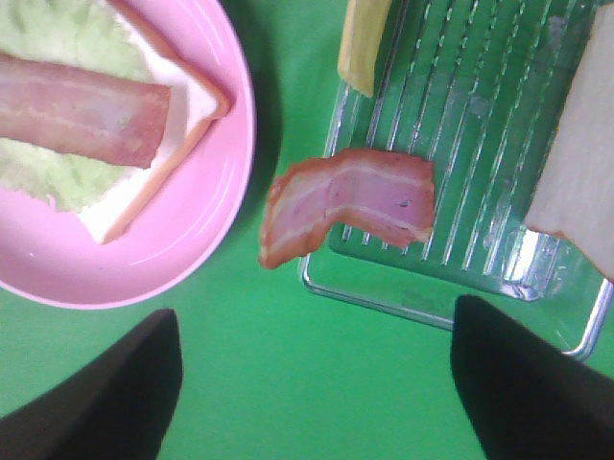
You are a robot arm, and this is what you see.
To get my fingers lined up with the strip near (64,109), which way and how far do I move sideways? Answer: left by 0.122 m
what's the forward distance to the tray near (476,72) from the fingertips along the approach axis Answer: 0.151 m
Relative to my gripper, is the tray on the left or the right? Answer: right
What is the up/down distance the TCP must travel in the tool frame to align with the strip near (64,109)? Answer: up by 0.033 m
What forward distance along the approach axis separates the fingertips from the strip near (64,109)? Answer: 0.154 m
